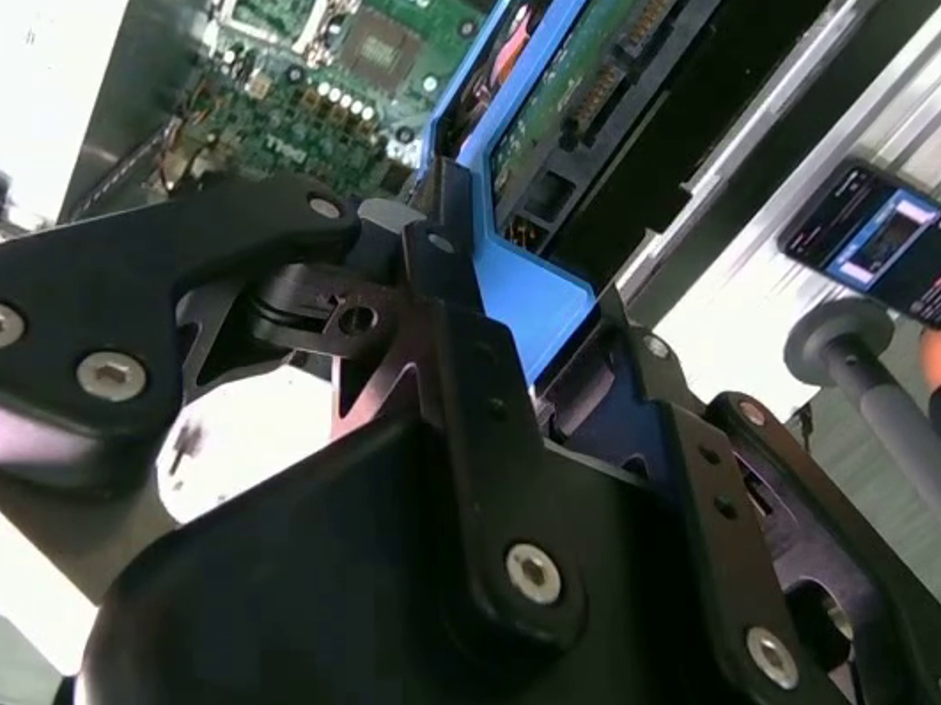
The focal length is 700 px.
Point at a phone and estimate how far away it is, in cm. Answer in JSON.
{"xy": [871, 232], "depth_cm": 47.8}
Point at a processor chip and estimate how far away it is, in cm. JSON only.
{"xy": [381, 50], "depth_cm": 41.0}
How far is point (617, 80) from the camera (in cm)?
12.5
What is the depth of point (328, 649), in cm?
5.7
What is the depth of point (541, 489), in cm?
7.4
